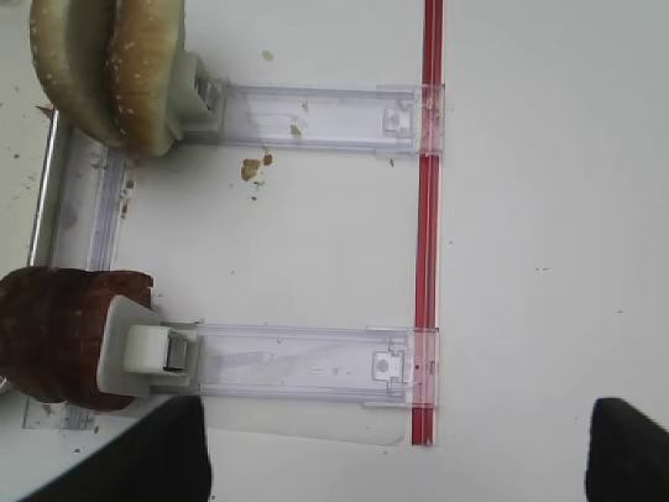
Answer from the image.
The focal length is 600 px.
(1) If the gripper were to line up with the red strip, would it shift left or right?
[A] right
[B] left
Solution: A
(2) Estimate how much forward motion is left before the fingertips draw level with the red strip.
[A] 39.9 cm
[B] 27.0 cm
[C] 12.3 cm
[D] 18.2 cm
Solution: B
(3) The red strip: how far above or below the gripper axis, as the wrist camera sees it?
[A] down 8.1 cm
[B] up 8.1 cm
Solution: B
